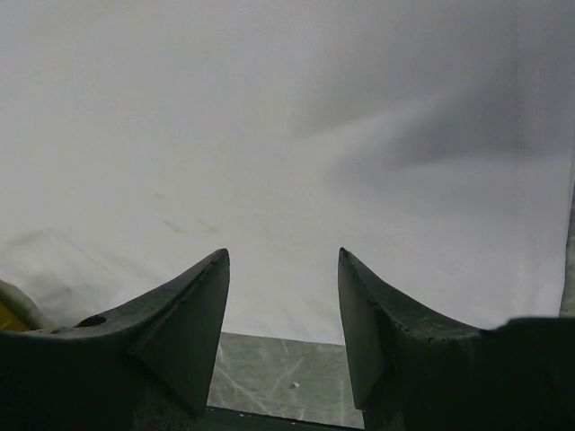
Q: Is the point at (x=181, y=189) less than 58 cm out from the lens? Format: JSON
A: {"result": true}
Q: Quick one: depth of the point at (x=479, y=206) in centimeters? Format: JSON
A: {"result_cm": 17.0}
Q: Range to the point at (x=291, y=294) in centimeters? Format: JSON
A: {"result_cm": 26.2}
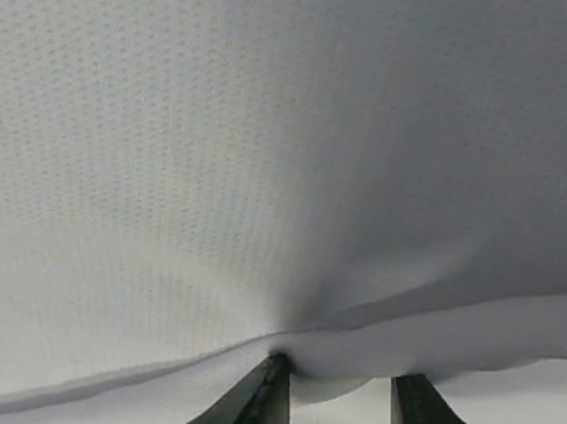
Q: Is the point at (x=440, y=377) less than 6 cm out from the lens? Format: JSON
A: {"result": false}
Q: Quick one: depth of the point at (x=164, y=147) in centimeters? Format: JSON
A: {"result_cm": 10.3}
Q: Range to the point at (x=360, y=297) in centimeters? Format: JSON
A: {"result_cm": 12.6}
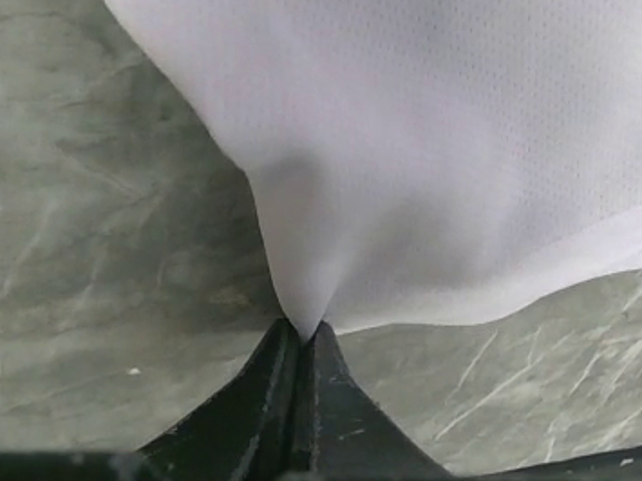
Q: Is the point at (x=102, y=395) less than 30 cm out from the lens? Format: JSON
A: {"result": true}
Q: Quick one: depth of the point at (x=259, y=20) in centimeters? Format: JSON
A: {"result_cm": 10.4}
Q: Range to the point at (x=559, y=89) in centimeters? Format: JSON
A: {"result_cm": 12.4}
